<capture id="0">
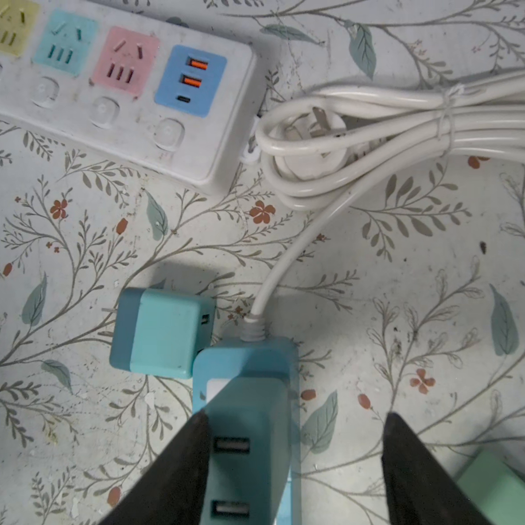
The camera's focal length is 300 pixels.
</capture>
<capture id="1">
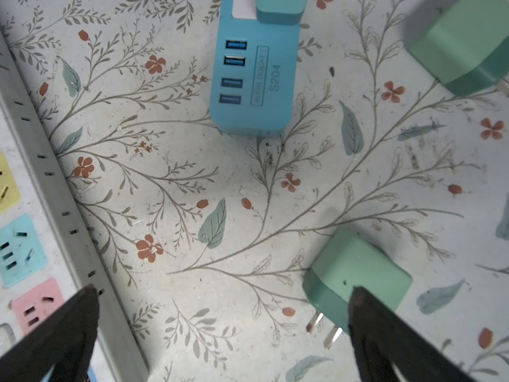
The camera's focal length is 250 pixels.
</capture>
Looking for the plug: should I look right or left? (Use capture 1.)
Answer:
right
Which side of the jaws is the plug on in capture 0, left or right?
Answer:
left
